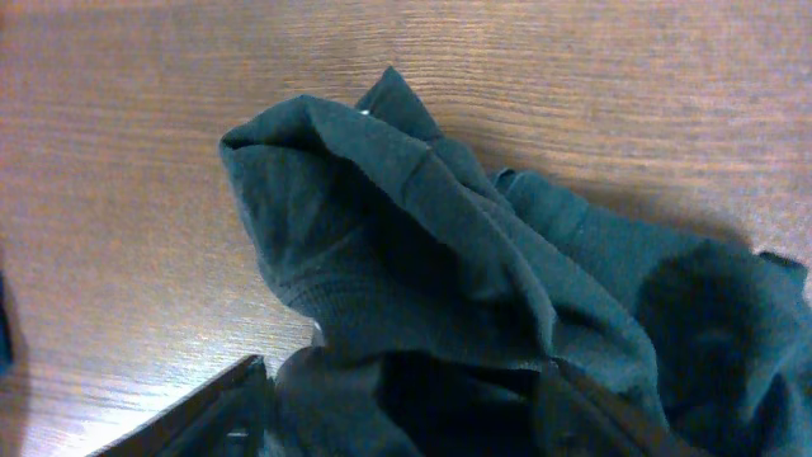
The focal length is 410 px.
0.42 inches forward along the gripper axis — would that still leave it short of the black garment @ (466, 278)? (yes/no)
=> Yes
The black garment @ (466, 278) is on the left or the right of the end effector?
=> I'd say right.
